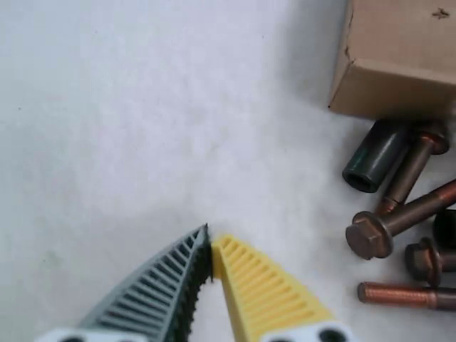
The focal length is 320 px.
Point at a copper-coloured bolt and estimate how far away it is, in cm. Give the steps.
Position in the image: (431, 142)
Edge pixels: (399, 205), (441, 121)
Size in pixels = sqrt((441 - 399)^2 + (205 - 121)^2) = 94 px
Actual size: about 4.9 cm
Distance from the camera = focal length * actual size / size in pixels = 320 * 4.9 / 94 = 16.7 cm
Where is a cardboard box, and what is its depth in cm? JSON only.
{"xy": [396, 67], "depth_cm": 14.2}
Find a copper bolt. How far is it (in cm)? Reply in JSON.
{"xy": [371, 292], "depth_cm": 14.4}
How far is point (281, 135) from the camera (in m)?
0.18
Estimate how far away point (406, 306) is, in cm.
14.4
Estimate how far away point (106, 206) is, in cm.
17.0
